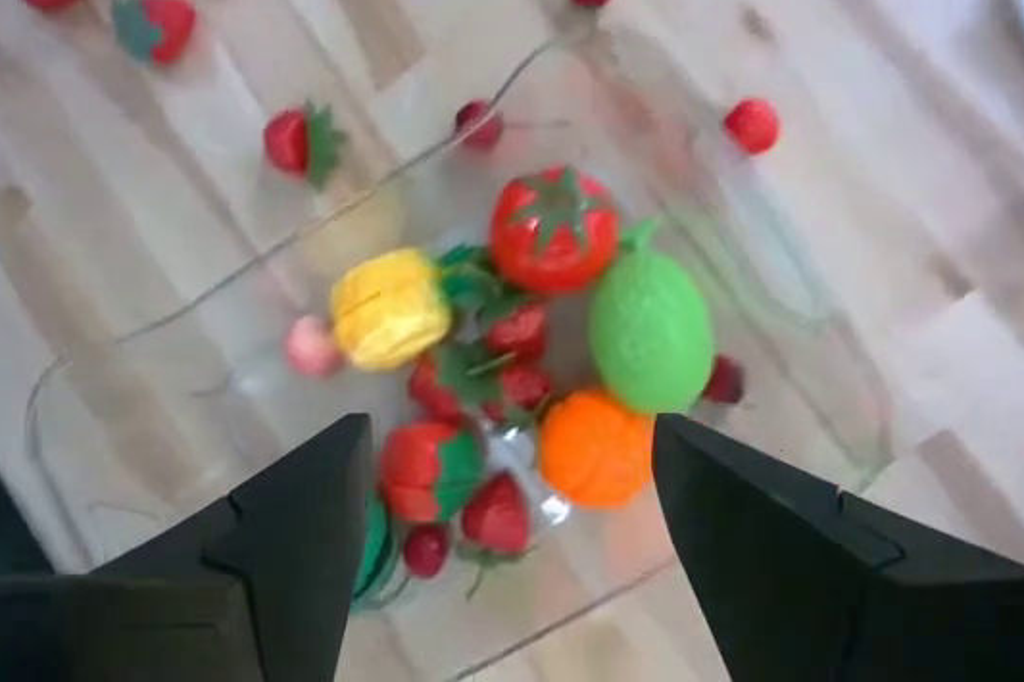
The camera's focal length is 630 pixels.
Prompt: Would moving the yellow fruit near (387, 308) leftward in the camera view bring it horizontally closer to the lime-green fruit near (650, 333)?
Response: no

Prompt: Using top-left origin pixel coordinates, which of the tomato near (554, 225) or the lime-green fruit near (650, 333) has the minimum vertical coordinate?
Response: the tomato

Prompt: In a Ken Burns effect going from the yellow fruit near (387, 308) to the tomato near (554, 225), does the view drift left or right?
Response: right

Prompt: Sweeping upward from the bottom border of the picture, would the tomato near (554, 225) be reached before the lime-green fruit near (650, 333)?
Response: no

